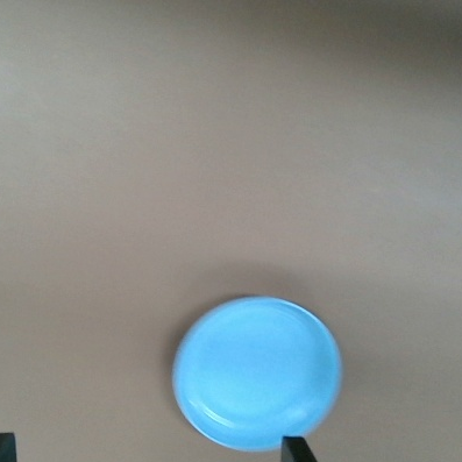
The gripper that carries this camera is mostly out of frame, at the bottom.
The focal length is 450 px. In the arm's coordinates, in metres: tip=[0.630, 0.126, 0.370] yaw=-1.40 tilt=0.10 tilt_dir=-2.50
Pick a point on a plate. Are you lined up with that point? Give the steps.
Plate: at (256, 369)
Spot straight below the gripper: (156, 266)
Error right in the image: about 0.122 m
Error up in the image: about -0.131 m
Image right, in the arm's axes = (cos(yaw), sin(yaw)) = (cos(-1.40), sin(-1.40)) = (0.170, -0.985)
Image up, in the arm's axes = (-sin(yaw), cos(yaw)) = (0.985, 0.170)
Move = error right * image right + error up * image up = 0.122 * (0.170, -0.985) + (-0.131) * (0.985, 0.170) = (-0.108, -0.142) m
Target = tip + move = (0.630, 0.126) + (-0.108, -0.142) = (0.522, -0.016) m
Length of the move = sqrt((-0.108)^2 + (-0.142)^2) = 0.178 m
Lined up (within 0.02 m)? 0.178 >= 0.02, so no
